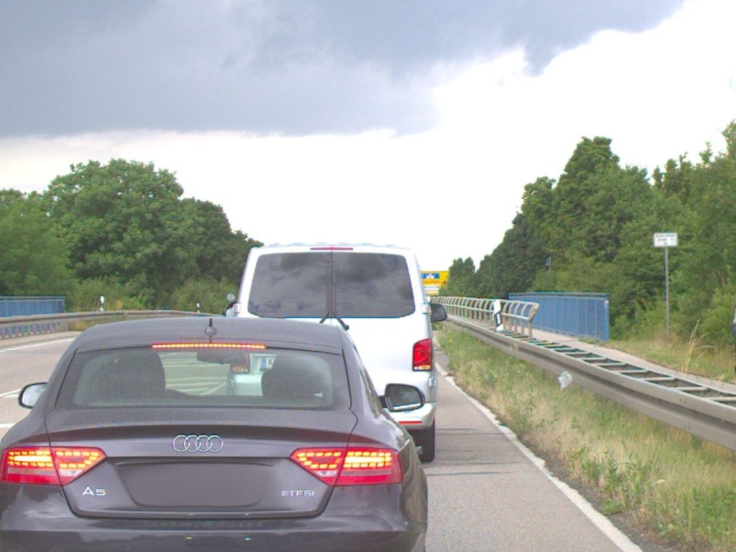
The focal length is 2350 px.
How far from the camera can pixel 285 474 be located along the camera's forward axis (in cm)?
885

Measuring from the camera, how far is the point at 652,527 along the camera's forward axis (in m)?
15.0

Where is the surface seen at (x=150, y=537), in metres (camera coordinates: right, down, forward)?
(-0.81, 0.97, 8.80)

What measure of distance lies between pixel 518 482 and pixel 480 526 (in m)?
3.60

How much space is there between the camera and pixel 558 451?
22128mm

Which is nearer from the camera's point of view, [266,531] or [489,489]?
[266,531]

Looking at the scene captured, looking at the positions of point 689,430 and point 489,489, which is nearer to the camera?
point 489,489

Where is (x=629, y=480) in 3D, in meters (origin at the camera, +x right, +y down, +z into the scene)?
(1.88, 1.46, 16.83)

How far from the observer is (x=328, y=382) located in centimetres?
942

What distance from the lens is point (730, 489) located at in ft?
50.6

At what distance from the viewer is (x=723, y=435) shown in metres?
16.6

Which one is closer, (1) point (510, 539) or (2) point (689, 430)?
(1) point (510, 539)

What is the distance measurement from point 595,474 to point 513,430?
6951 mm

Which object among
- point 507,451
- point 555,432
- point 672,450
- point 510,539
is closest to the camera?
point 510,539

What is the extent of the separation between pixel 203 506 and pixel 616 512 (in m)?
7.98

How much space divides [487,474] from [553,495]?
1.90 m

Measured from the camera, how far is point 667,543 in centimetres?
1413

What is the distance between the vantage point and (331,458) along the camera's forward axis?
884 centimetres

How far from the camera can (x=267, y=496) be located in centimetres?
879

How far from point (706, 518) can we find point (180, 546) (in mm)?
5782

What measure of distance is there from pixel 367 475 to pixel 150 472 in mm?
818

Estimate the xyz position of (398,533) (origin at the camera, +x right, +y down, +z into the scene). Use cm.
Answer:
(11, 96, 884)

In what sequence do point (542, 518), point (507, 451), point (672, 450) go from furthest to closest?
point (507, 451), point (672, 450), point (542, 518)
